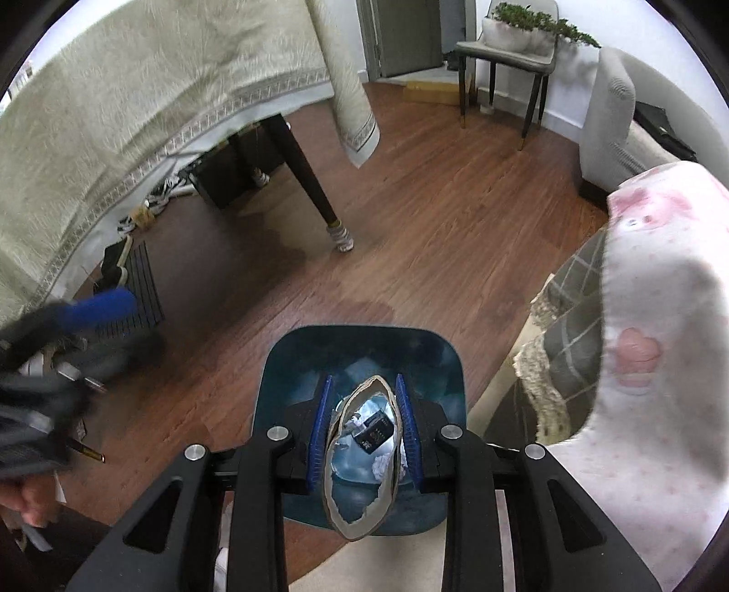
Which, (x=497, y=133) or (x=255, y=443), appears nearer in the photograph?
(x=255, y=443)

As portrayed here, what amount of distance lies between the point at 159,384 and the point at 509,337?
933 mm

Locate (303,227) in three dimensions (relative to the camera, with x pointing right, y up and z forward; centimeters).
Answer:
(-18.6, 24.5, 82.3)

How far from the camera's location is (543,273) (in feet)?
2.073

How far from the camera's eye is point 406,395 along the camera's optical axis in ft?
0.337

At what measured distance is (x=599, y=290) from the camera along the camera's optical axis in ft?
0.413

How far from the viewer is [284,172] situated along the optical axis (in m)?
1.017

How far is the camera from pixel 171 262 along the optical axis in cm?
85.9

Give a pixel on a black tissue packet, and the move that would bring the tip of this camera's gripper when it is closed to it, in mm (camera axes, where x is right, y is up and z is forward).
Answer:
(375,435), offset (20, -201, 349)

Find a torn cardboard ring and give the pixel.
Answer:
(362,460)

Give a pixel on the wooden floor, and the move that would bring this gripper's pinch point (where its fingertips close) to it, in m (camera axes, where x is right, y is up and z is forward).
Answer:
[433, 237], offset (0.190, 0.227, 0.605)

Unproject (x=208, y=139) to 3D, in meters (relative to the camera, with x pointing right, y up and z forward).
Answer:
(-0.209, 0.225, 0.283)

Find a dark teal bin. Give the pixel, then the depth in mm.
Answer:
(292, 360), 352 mm

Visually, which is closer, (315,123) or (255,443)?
(255,443)

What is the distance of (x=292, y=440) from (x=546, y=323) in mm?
313

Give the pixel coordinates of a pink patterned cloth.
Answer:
[661,342]

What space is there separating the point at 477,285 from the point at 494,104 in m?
1.330

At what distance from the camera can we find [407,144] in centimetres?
100.7

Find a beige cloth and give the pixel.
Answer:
(137,114)

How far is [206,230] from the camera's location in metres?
0.912

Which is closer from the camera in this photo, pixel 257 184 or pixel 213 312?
pixel 213 312

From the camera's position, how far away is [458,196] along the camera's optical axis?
0.812 meters

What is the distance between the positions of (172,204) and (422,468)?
1.510 m
